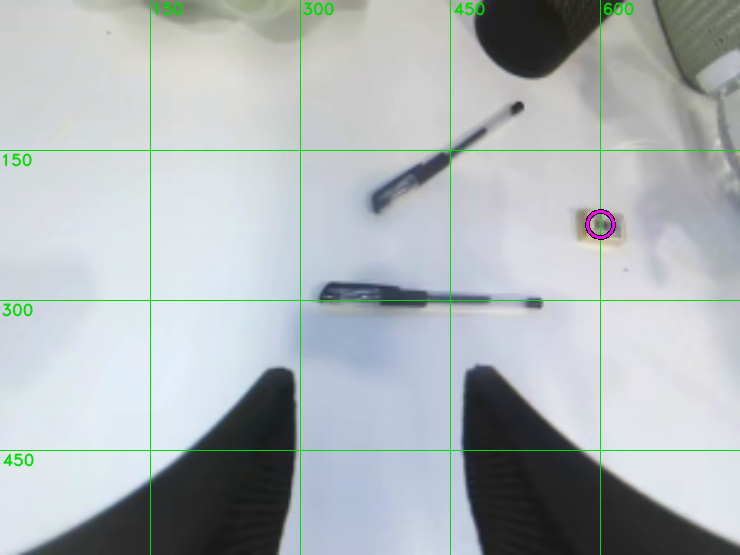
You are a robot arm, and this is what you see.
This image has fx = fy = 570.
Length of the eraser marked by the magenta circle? The estimate for the length of the eraser marked by the magenta circle is 3.5cm.
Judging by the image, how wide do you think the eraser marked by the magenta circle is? The eraser marked by the magenta circle is roughly 2.4cm across.
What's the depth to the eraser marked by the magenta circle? The camera is separated from the eraser marked by the magenta circle by 40.5cm.
